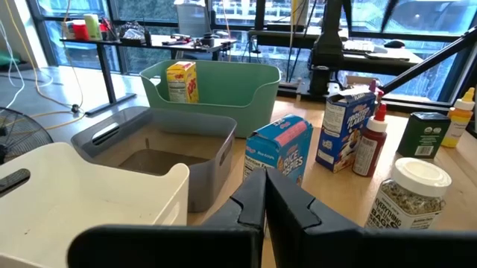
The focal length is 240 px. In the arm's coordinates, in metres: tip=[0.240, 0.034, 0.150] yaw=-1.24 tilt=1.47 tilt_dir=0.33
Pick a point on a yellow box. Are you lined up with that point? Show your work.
Yellow box: pixel (181, 82)
Where the gripper would land if it went straight down: below the image
Gap right in the image ≈ -0.129 m
Gap up in the image ≈ 0.396 m
Image right, in the arm's axes = (cos(yaw), sin(yaw)) = (cos(-1.24), sin(-1.24)) = (0.325, -0.946)
Image up, in the arm's axes = (-sin(yaw), cos(yaw)) = (0.946, 0.325)
Move = gap right × image right + gap up × image up = -0.129 × (0.325, -0.946) + 0.396 × (0.946, 0.325) = (0.333, 0.251) m
Target = tip + move = (0.240, 0.034) + (0.333, 0.251) = (0.573, 0.285) m
Length of the move = √(0.333² + 0.251²) = 0.417 m
Lined up (within 0.02 m)? 0.417 ≥ 0.02, so no
